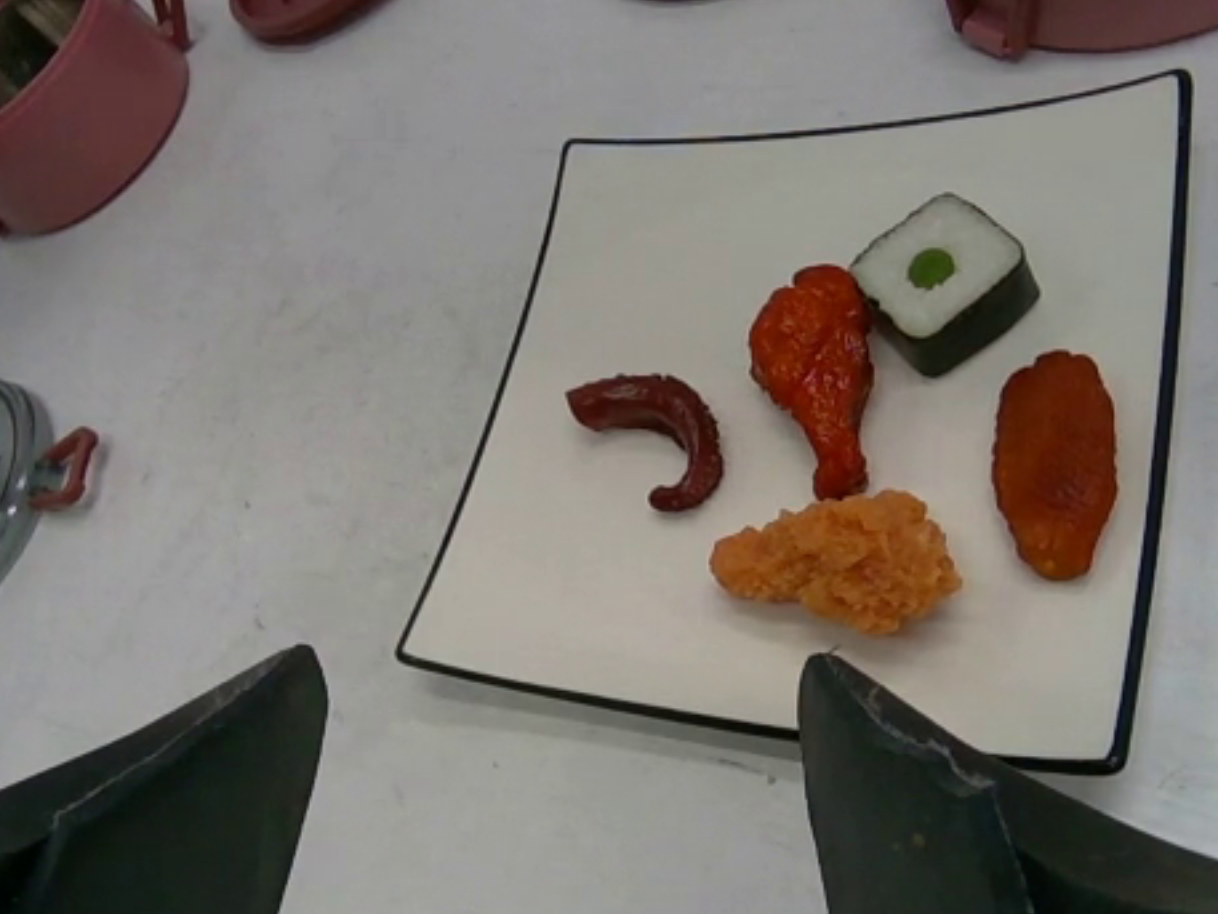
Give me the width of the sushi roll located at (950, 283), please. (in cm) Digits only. 4.5
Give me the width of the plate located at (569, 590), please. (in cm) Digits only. 21.8
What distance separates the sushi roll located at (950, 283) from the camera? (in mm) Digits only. 305
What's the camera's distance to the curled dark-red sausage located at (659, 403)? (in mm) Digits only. 341
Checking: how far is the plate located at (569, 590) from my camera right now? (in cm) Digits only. 33.8
